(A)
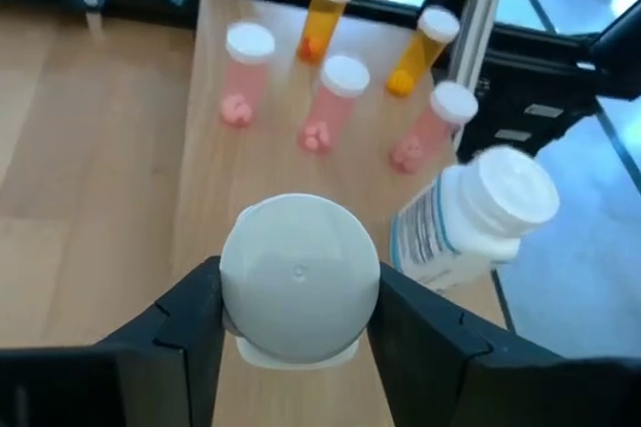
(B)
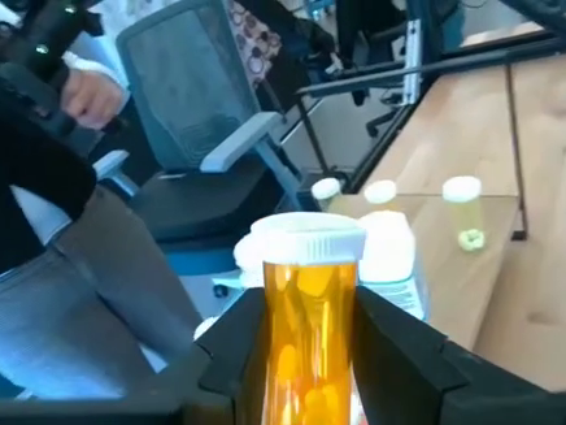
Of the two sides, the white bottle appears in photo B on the right.
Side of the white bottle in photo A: right.
